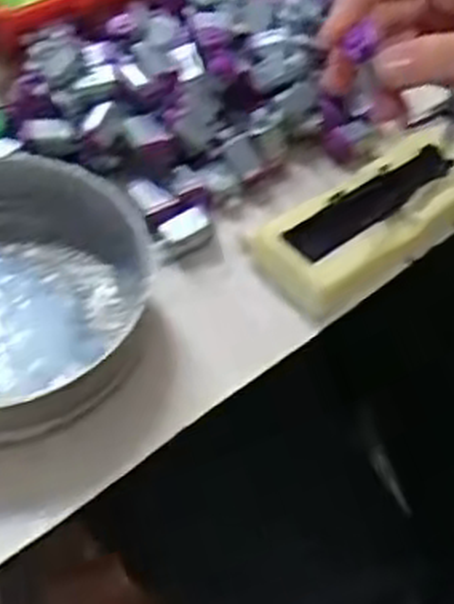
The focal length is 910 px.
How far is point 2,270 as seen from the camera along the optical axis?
443 mm

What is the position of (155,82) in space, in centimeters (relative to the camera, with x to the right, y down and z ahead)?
(-3.9, -12.1, 48.9)

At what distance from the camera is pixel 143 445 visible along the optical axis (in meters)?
0.392

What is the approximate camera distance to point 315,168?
0.516 metres

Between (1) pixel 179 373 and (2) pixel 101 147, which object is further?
(2) pixel 101 147

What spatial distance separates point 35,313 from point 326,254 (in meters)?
0.143

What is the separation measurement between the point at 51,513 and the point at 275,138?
0.793 ft

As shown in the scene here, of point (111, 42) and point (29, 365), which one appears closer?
point (29, 365)

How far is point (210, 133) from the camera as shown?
495 millimetres

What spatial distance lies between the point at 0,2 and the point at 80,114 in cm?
10.2

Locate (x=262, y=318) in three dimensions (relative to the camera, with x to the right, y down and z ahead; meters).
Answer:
(0.018, 0.008, 0.448)

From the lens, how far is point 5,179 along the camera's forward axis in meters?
0.447

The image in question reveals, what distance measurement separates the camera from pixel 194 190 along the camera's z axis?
1.545ft

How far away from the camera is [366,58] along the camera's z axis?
36.6 cm

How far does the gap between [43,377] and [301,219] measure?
15.2 cm

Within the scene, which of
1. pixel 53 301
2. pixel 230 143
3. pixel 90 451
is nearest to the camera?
pixel 90 451

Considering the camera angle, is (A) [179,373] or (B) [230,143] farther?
(B) [230,143]

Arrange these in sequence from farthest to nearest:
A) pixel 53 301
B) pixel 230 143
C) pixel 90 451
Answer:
1. pixel 230 143
2. pixel 53 301
3. pixel 90 451

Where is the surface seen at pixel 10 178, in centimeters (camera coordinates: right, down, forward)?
(-10.8, -6.2, 44.7)

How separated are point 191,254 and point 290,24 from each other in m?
0.161

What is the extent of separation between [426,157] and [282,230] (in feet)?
0.344

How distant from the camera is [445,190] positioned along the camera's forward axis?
1.577 ft

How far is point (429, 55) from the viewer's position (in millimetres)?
360
